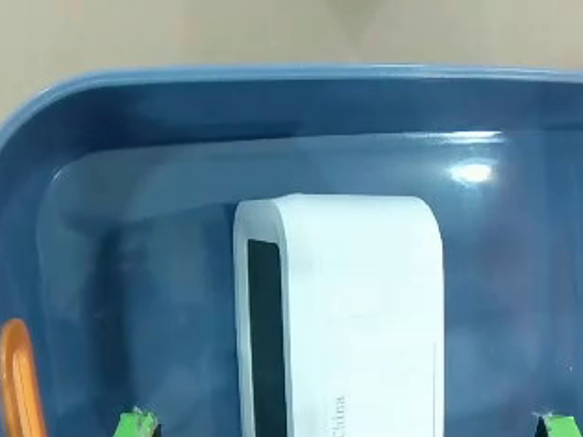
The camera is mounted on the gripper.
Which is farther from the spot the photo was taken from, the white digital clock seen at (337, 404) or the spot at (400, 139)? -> spot at (400, 139)
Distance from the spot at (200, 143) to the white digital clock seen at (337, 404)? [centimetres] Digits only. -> 11.2
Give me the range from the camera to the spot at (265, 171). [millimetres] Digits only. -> 253
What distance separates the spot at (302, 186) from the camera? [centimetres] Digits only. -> 25.7
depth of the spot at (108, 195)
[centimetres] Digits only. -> 23.5
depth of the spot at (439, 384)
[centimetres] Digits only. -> 18.9
